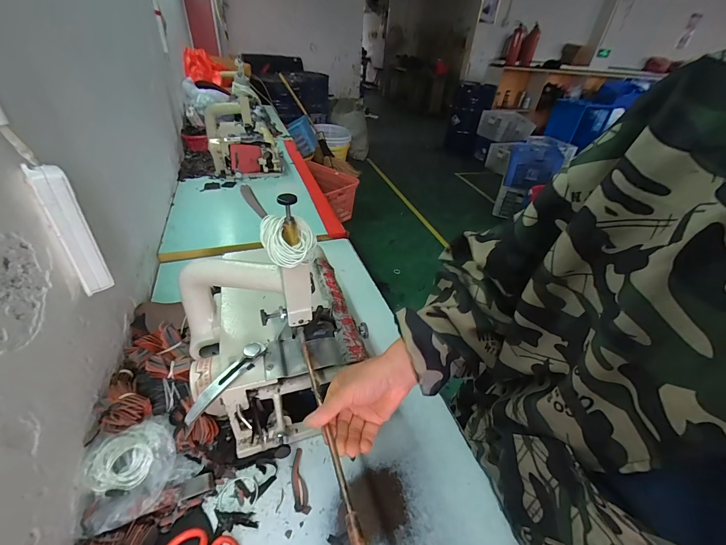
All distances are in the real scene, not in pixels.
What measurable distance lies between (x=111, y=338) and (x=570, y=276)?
2.247 feet

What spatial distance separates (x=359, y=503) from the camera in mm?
449

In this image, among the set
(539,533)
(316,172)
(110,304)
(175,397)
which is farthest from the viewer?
(316,172)

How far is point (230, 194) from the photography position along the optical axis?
47.87 inches

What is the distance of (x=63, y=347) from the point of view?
1.386 feet

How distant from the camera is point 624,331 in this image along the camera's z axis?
0.677 feet

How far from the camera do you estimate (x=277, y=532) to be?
1.375ft

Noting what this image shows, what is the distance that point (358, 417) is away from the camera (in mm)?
382

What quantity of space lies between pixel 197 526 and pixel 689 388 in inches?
21.28

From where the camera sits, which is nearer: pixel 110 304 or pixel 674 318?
pixel 674 318

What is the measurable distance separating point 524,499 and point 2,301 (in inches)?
22.46

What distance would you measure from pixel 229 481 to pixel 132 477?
0.125 metres

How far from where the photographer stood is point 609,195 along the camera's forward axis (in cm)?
22.8

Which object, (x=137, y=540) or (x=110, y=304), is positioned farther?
(x=110, y=304)

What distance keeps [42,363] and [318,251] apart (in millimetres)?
455

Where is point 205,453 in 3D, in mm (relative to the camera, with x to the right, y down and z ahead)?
(-240, 275, 480)

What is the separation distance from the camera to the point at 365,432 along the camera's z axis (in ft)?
1.204

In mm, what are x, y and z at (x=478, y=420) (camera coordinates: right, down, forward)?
(164, 210, 450)

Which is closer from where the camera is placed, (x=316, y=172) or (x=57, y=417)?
(x=57, y=417)

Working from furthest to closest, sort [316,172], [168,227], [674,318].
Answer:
[316,172], [168,227], [674,318]

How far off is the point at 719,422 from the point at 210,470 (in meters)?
0.552

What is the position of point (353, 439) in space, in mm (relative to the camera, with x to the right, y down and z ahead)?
(-10, 186, 353)

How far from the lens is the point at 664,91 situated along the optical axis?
0.208 meters
